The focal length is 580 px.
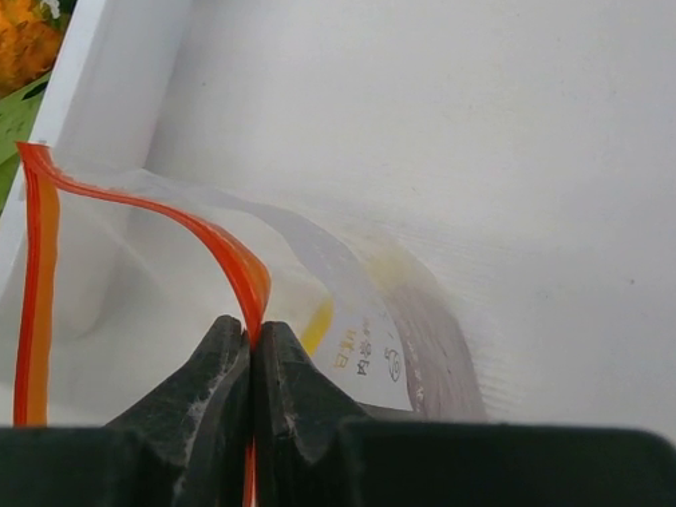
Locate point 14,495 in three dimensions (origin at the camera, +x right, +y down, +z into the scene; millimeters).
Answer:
(-18, 13, 30)

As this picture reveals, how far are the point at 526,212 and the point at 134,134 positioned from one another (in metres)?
0.286

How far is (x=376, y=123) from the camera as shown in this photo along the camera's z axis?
1.441ft

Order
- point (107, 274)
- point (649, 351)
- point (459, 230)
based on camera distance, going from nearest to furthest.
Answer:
point (649, 351), point (459, 230), point (107, 274)

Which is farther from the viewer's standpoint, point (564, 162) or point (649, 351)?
point (564, 162)

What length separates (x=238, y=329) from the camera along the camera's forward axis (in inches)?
5.28

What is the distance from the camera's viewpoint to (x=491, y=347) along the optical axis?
37.6cm

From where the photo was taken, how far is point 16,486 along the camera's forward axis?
30mm

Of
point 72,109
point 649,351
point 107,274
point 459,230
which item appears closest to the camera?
point 72,109

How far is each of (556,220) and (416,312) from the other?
107 millimetres

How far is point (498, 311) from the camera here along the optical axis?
0.381 metres

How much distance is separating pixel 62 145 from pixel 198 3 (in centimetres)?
25.6

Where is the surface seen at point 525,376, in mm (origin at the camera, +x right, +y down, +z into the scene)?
(112, 75, 367)

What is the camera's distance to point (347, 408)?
91 millimetres

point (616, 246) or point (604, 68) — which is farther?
point (604, 68)

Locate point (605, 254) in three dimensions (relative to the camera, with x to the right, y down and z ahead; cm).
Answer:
(16.4, 0.1, 38.1)

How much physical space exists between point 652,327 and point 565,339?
0.048m

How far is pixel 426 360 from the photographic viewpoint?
0.376 m

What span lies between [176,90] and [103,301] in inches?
7.51

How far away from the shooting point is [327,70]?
1.516ft

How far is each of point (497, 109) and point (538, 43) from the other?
0.058 m

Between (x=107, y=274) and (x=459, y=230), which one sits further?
(x=107, y=274)

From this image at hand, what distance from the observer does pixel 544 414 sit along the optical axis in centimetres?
35.8
